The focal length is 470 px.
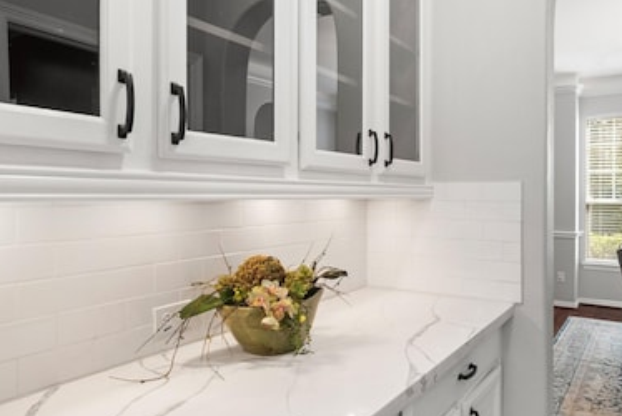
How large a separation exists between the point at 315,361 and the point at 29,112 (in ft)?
2.70

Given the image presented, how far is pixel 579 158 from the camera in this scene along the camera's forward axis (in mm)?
5361

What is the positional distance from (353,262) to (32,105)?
1.45 m

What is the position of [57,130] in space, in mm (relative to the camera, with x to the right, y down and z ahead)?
(-390, -123, 790)

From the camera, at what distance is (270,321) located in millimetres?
1142

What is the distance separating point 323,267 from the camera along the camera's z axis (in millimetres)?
1859

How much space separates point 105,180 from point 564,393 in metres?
3.29

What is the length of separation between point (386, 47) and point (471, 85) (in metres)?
0.45

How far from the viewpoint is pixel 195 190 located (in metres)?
1.00

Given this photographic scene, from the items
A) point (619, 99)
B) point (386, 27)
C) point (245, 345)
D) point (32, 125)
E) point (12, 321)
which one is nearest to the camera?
point (32, 125)

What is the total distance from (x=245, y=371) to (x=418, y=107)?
1169 mm

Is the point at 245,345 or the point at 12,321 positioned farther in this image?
the point at 245,345

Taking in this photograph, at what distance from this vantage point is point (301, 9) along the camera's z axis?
122 centimetres

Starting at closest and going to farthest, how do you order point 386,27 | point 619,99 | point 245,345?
1. point 245,345
2. point 386,27
3. point 619,99

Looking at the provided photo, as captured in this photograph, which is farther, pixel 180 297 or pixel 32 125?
pixel 180 297

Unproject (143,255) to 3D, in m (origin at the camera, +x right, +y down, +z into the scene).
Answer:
(-0.42, 0.12, 1.28)

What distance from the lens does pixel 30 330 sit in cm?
107

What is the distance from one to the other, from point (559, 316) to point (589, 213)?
55.0 inches

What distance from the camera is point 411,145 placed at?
1.75 m

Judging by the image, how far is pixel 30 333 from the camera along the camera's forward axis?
1075 mm

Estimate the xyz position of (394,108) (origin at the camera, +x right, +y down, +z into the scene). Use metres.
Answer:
(0.31, -0.36, 1.65)

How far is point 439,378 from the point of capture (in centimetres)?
120
